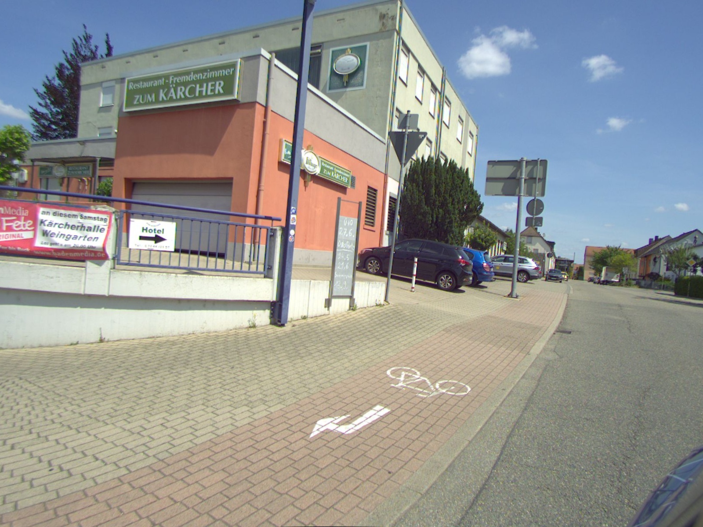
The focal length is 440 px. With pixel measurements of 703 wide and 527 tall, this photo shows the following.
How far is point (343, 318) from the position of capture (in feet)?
25.0

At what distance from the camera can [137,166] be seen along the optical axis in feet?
42.3

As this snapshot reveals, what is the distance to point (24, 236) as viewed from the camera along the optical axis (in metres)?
5.63

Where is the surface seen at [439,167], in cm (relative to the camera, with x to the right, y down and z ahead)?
(391, -409, 1953)

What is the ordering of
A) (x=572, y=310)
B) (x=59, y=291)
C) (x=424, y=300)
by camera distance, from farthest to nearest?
(x=572, y=310), (x=424, y=300), (x=59, y=291)

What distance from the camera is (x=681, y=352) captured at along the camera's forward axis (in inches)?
309

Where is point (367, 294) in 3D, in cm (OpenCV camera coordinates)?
(30, 57, 854)

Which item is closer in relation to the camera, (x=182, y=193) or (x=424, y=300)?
(x=424, y=300)

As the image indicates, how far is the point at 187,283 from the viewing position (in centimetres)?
620

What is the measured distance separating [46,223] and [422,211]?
15.4 meters

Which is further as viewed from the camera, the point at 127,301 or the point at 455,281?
the point at 455,281

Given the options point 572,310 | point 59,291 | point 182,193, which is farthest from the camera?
point 572,310

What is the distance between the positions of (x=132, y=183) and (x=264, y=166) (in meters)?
5.37

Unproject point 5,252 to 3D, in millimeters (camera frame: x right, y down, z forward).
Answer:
(-4648, -145, 5655)

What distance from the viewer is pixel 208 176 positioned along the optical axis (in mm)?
11734

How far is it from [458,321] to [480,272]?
885 cm

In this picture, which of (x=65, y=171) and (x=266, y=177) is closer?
(x=266, y=177)

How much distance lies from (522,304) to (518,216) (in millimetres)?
3857

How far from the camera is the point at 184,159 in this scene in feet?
39.4

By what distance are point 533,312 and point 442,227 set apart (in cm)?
797

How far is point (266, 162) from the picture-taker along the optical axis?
11533 mm

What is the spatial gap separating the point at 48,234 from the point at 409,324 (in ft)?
18.5

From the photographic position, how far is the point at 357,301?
8.39m
